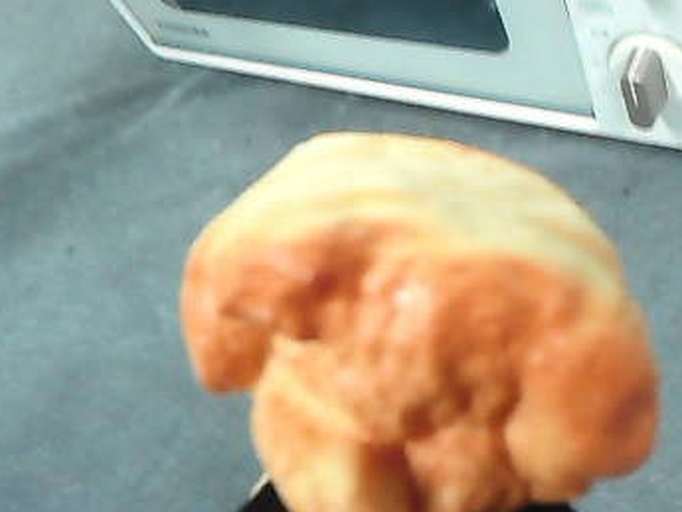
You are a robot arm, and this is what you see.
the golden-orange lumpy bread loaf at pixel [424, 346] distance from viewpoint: 0.079 m
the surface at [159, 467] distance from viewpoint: 0.438 m
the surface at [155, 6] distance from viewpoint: 0.530 m
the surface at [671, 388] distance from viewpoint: 0.360 m
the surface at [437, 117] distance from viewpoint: 0.481 m
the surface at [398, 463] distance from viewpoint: 0.083 m
